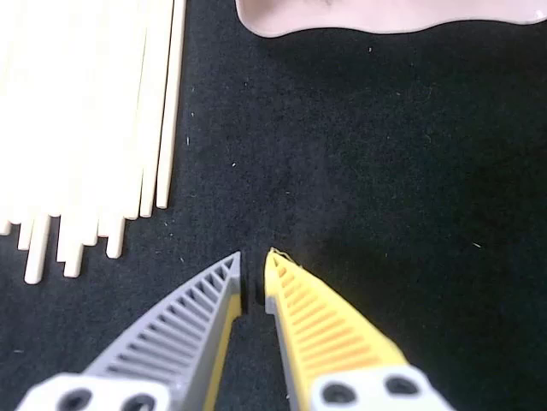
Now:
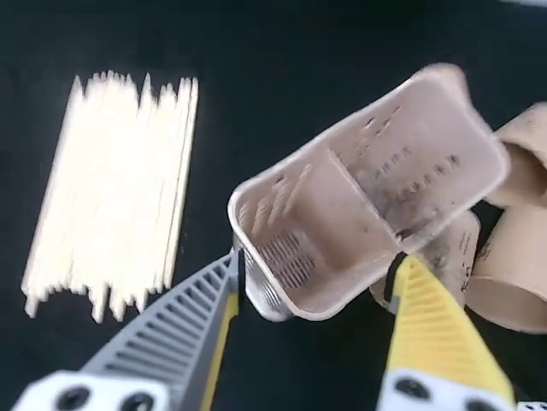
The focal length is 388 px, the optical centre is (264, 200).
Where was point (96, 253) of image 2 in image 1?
[30, 162]
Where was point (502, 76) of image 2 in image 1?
out of view
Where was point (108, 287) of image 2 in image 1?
[55, 220]
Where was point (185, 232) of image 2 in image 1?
[189, 108]
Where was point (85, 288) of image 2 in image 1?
[13, 227]
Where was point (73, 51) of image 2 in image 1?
out of view
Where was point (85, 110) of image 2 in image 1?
out of view
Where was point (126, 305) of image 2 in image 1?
[88, 251]
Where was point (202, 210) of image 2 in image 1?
[217, 66]
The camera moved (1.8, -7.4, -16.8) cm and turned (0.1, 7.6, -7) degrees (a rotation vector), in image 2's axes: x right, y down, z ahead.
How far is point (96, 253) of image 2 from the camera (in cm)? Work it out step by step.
In image 1: (30, 162)
Lens distortion: small
Corrected for the turn = (30, 162) rotated by (-0.1, -7.6, 7) degrees = (-39, 125)
Parallax in x = -39 - 96 = -135 px
Pixels from centre = -39 - 264 = -303 px
Depth = (focal length * move right - pixels from centre * move ahead) / parallax = (388 * 1.8 - (-303) * (-16.8)) / (-135) = (698.4 - 5090.4) / (-135) = -4392 / (-135) = 32.5 cm
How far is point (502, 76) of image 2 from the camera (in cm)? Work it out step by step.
In image 1: out of view, so can't triangulate
Depth by eye: about 44.1 cm
